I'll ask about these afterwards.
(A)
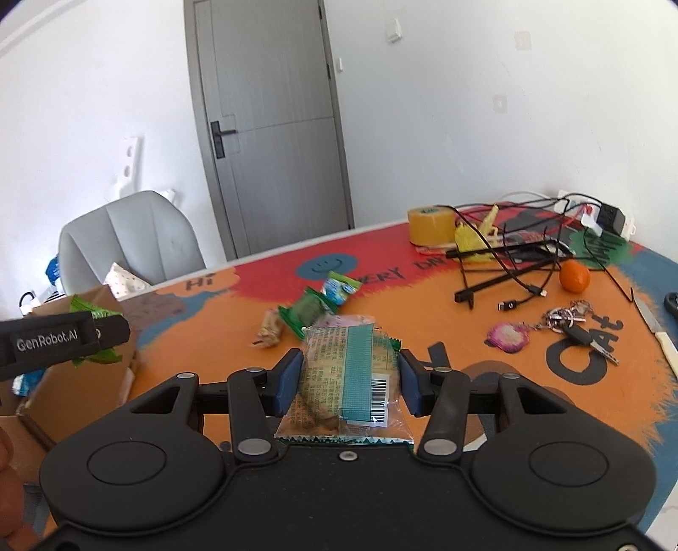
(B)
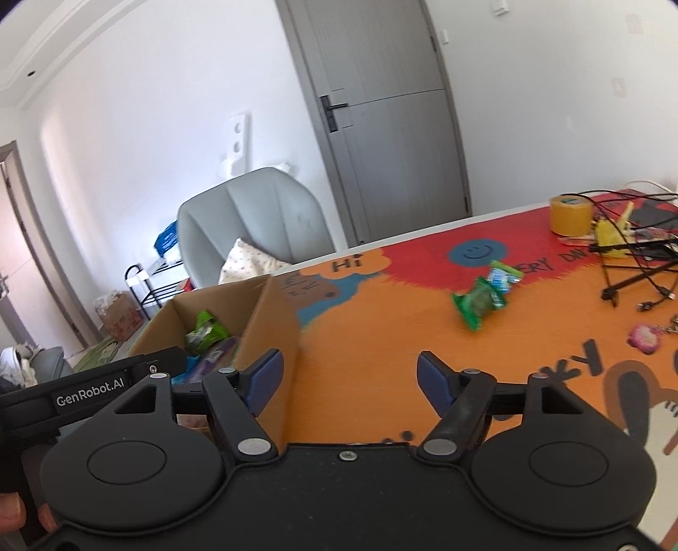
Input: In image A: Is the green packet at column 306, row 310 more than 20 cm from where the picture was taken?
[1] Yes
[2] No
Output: 1
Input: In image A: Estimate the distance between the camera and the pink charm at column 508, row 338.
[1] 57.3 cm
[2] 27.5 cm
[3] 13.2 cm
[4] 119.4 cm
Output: 2
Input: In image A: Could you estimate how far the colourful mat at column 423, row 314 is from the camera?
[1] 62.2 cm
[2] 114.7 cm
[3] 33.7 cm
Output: 3
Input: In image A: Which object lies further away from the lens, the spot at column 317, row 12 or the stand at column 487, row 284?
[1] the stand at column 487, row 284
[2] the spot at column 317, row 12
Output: 2
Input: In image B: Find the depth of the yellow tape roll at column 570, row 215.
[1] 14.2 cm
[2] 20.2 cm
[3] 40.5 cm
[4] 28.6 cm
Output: 3
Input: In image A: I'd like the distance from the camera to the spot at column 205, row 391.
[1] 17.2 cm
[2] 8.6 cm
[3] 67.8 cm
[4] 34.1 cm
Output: 2
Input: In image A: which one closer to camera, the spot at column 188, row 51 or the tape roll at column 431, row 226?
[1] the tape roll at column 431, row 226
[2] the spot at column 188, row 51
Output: 1
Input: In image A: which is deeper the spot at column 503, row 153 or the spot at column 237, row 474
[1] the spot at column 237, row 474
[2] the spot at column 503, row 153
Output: 2
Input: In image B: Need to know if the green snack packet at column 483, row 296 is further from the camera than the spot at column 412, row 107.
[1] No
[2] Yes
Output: 1
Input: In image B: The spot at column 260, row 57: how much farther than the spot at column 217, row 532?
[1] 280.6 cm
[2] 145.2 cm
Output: 2
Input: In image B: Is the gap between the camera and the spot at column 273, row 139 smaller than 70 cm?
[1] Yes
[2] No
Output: 2
